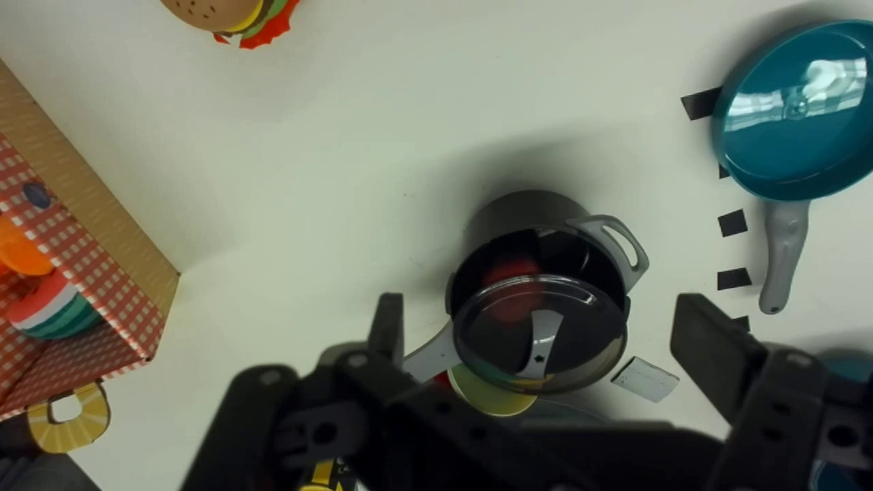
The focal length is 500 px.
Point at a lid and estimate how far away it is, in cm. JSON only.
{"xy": [541, 328], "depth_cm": 31.0}
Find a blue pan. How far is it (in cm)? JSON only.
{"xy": [792, 116], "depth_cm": 33.8}
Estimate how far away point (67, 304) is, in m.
0.39
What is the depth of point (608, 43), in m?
0.33
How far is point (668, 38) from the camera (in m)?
0.32
